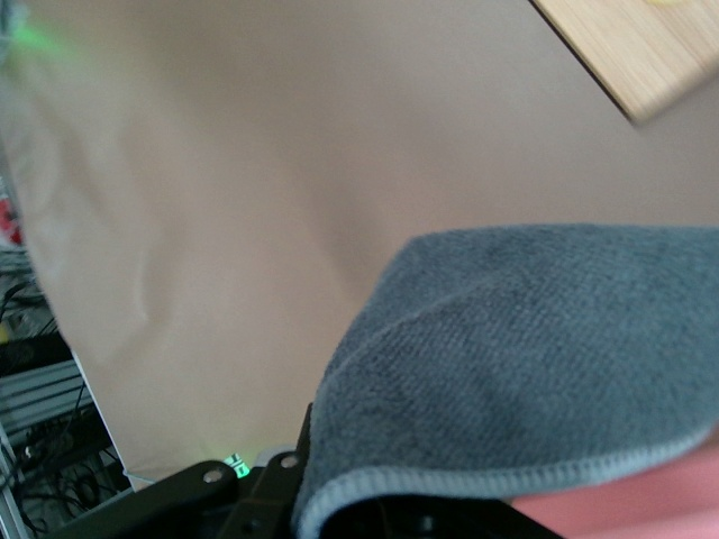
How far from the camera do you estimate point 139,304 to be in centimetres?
67.8

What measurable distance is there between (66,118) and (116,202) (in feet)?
0.616

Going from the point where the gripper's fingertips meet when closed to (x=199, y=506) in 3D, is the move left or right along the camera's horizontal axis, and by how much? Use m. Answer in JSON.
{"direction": "left", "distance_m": 0.027}

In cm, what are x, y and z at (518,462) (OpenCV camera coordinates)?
(3.5, 4.2, 9.6)

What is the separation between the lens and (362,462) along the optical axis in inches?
3.79

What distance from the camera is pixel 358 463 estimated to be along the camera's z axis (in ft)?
0.316

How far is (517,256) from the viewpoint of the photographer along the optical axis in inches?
5.23

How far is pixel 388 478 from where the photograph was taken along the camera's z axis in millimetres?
94

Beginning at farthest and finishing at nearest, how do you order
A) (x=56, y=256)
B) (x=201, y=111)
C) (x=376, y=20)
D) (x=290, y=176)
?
1. (x=56, y=256)
2. (x=201, y=111)
3. (x=290, y=176)
4. (x=376, y=20)

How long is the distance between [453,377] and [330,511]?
0.042 meters

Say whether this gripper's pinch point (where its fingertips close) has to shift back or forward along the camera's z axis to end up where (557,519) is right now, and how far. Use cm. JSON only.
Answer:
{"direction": "forward", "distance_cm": 19.8}

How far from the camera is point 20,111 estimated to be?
0.783m

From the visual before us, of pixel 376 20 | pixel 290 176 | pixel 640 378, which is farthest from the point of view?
pixel 290 176

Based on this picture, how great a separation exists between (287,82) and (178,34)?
0.205m

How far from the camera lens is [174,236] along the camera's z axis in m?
0.629

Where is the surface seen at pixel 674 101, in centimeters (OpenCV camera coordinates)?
(25.7, -13.9, 35.4)

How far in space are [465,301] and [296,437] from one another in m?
0.497

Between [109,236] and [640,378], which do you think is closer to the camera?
[640,378]

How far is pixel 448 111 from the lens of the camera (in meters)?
0.437

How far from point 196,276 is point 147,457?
327 mm

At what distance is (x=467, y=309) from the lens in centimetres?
12.0

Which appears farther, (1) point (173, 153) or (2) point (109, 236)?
(2) point (109, 236)

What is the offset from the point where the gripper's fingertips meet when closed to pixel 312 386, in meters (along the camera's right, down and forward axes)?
(-0.051, 0.084, 0.377)

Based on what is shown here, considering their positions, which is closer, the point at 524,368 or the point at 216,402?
the point at 524,368

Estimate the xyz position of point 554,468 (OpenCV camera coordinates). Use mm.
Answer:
(42, 43, 94)

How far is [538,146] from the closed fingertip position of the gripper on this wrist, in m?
0.344

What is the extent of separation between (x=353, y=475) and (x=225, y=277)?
53.2cm
